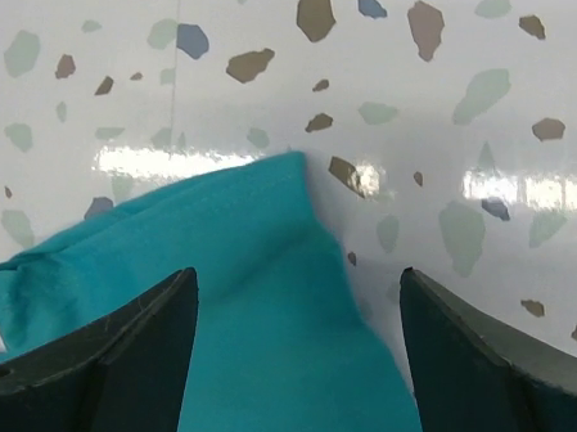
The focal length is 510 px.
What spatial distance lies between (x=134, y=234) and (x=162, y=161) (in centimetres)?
3.2

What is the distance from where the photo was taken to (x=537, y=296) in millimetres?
176

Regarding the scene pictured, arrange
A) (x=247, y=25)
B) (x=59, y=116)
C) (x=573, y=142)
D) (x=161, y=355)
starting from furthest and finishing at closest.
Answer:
(x=59, y=116) > (x=247, y=25) > (x=573, y=142) > (x=161, y=355)

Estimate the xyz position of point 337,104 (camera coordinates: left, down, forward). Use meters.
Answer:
(-0.018, -0.041, 0.187)

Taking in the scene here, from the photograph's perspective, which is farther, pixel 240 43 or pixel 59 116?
pixel 59 116

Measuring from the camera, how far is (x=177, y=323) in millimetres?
125

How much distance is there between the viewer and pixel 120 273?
0.210m

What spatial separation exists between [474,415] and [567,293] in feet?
0.365

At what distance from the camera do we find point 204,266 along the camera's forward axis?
199 mm

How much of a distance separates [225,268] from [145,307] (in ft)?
0.287

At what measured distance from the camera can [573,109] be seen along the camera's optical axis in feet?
0.553

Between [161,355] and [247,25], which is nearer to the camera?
[161,355]

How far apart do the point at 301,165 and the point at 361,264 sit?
4.3 centimetres

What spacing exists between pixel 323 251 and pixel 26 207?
0.133 m

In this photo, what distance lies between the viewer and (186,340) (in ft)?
0.444

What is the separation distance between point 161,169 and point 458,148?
4.54 inches

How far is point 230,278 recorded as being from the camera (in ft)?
0.651

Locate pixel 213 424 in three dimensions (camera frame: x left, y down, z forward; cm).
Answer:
(3.0, 8.5, 20.6)

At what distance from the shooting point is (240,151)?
197 millimetres

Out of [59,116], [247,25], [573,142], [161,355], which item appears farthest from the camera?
[59,116]

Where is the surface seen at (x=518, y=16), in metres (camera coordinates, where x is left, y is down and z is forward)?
(-0.079, -0.068, 0.170)

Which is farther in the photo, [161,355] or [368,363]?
[368,363]

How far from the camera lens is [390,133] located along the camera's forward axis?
18.4cm
